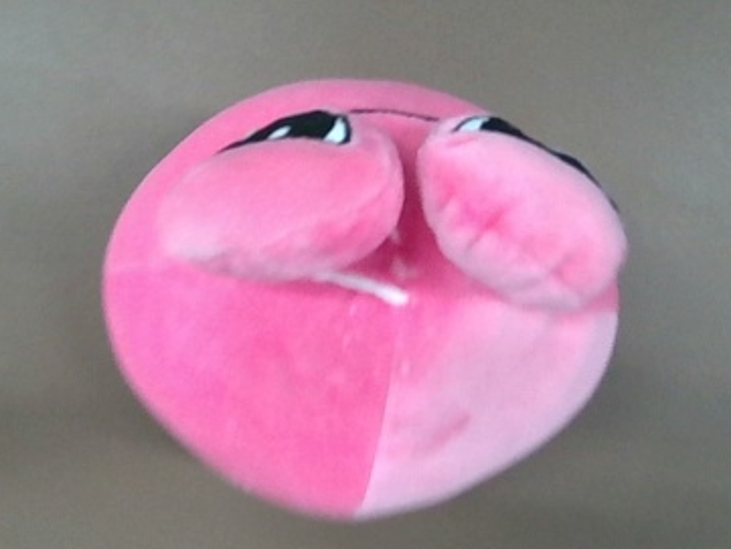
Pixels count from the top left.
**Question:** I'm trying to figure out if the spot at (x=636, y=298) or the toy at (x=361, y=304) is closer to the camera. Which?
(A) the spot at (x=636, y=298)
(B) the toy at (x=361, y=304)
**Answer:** B

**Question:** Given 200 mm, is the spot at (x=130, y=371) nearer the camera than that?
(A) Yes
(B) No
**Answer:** B

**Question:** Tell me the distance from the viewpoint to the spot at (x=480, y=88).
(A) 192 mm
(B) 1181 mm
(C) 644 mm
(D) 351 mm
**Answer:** D

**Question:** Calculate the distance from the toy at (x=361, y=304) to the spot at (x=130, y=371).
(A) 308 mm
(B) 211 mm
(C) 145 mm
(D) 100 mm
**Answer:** D

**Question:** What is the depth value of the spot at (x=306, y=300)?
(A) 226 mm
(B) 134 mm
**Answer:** A

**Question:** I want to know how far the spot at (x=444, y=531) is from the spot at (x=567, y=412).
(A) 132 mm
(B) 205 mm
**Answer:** A

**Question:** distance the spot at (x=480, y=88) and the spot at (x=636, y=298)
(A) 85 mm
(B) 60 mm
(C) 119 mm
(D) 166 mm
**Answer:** C

